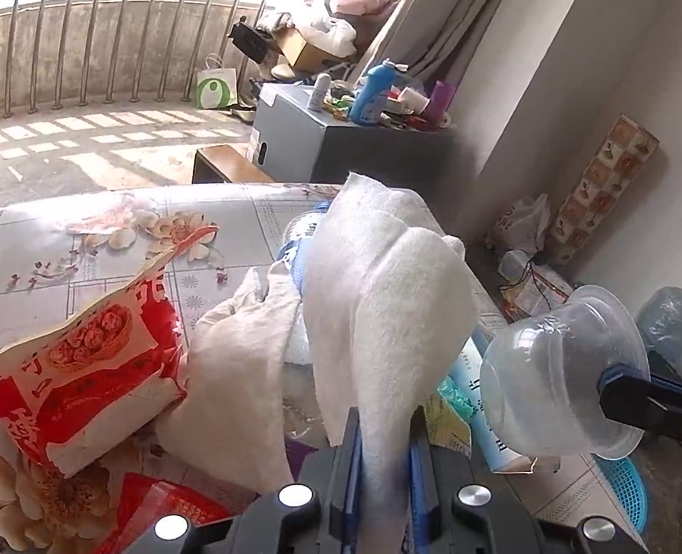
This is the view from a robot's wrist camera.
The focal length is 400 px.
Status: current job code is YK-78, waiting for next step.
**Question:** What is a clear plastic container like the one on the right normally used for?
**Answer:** It is normally used to hold food or drink.

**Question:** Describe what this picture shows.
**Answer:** A gripper reaches over a cluttered table with a patterned cover, where there are pale cloths, a red and white packet and a clear plastic container, with a grey cabinet and a sunlit railing behind.

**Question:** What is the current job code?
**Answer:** YK-78

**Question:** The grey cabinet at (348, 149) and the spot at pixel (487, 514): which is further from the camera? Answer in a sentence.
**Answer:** I'd go with the grey cabinet at (348, 149).

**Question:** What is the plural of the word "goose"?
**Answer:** Geese

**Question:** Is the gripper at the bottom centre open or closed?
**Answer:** Partly open, with white cloth between its jaws

